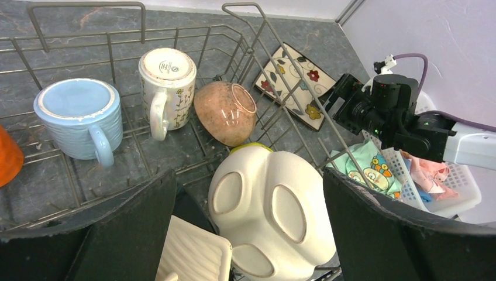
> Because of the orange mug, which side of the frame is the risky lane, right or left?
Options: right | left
left
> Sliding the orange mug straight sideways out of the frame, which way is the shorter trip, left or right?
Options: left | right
left
